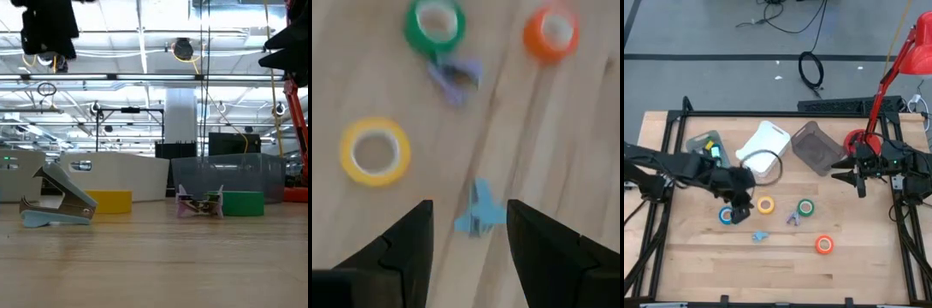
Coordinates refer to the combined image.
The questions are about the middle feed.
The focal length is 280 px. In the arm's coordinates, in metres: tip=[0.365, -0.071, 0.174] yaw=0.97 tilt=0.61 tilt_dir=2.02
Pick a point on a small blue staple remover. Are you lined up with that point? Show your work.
Small blue staple remover: pixel (476, 209)
Spot straight below the gripper: (394, 208)
Error right in the picture: about 0.067 m
Error up in the picture: about 0.000 m
Picture right, in the arm's axes = (cos(yaw), sin(yaw)) = (cos(0.97), sin(0.97)) = (0.565, 0.825)
Picture up, in the arm's axes = (-sin(yaw), cos(yaw)) = (-0.825, 0.565)
Move = error right * picture right + error up * picture up = 0.067 * (0.565, 0.825) + 0.000 * (-0.825, 0.565) = (0.038, 0.055) m
New position = tip + move = (0.365, -0.071) + (0.038, 0.055) = (0.403, -0.016) m
Distance to move = sqrt(0.038^2 + 0.055^2) = 0.067 m
Lined up (within 0.02 m)? 0.067 >= 0.02, so no
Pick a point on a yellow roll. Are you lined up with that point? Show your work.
Yellow roll: pixel (375, 152)
Spot straight below the gripper: (394, 208)
Error right in the picture: about -0.020 m
Error up in the picture: about 0.054 m
Picture right, in the arm's axes = (cos(yaw), sin(yaw)) = (cos(0.97), sin(0.97)) = (0.565, 0.825)
Picture up, in the arm's axes = (-sin(yaw), cos(yaw)) = (-0.825, 0.565)
Move = error right * picture right + error up * picture up = -0.020 * (0.565, 0.825) + 0.054 * (-0.825, 0.565) = (-0.056, 0.014) m
New position = tip + move = (0.365, -0.071) + (-0.056, 0.014) = (0.309, -0.057) m
Distance to move = sqrt((-0.056)^2 + 0.014^2) = 0.058 m
Lined up (within 0.02 m)? 0.058 >= 0.02, so no
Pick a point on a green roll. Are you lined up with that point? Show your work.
Green roll: pixel (434, 25)
Spot straight below the gripper: (394, 208)
Error right in the picture: about 0.030 m
Error up in the picture: about 0.184 m
Picture right, in the arm's axes = (cos(yaw), sin(yaw)) = (cos(0.97), sin(0.97)) = (0.565, 0.825)
Picture up, in the arm's axes = (-sin(yaw), cos(yaw)) = (-0.825, 0.565)
Move = error right * picture right + error up * picture up = 0.030 * (0.565, 0.825) + 0.184 * (-0.825, 0.565) = (-0.135, 0.129) m
New position = tip + move = (0.365, -0.071) + (-0.135, 0.129) = (0.230, 0.058) m
Distance to move = sqrt((-0.135)^2 + 0.129^2) = 0.187 m
Lined up (within 0.02 m)? 0.187 >= 0.02, so no
